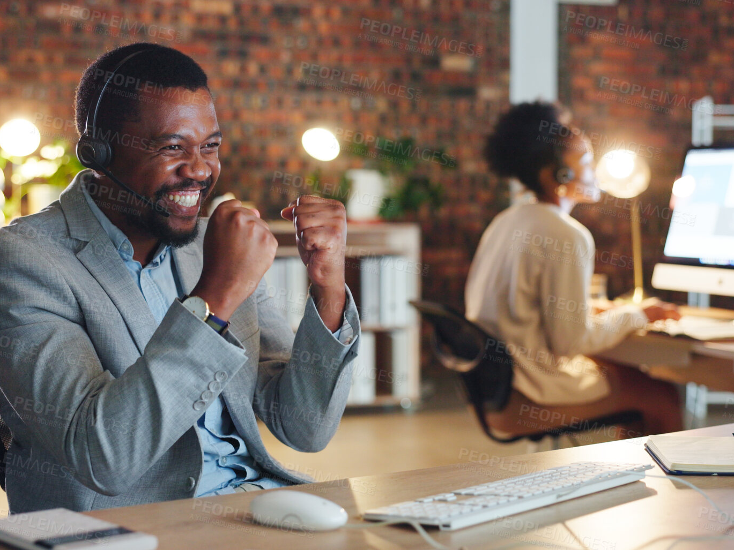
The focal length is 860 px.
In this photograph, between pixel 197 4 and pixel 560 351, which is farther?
pixel 197 4

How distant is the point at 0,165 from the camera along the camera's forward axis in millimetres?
4271

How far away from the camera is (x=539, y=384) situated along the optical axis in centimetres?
249

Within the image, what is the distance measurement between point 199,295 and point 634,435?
206 cm

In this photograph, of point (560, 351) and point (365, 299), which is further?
point (365, 299)

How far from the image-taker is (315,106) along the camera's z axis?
493 cm

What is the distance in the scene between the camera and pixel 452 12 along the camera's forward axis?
5.09 m

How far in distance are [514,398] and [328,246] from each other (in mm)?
1378

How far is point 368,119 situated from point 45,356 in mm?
4034

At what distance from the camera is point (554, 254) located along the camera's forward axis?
2.47m

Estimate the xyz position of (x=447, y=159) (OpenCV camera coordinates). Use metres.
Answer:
(0.48, -0.69, 5.12)

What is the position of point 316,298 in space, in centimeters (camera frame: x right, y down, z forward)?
(-8, 3, 130)

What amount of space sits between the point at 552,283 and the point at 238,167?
2.74 meters

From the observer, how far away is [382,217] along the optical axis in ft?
15.0

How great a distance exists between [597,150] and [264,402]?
417 centimetres

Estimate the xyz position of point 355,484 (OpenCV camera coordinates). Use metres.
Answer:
(-0.01, 0.25, 1.02)

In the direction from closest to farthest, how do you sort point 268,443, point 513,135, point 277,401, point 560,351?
point 277,401 → point 560,351 → point 513,135 → point 268,443

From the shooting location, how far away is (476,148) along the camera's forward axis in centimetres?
517

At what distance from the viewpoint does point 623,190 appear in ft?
10.5

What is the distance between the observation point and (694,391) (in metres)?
4.28

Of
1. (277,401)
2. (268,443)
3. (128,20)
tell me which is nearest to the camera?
(277,401)

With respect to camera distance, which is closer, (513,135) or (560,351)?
(560,351)

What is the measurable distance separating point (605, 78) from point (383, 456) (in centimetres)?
288
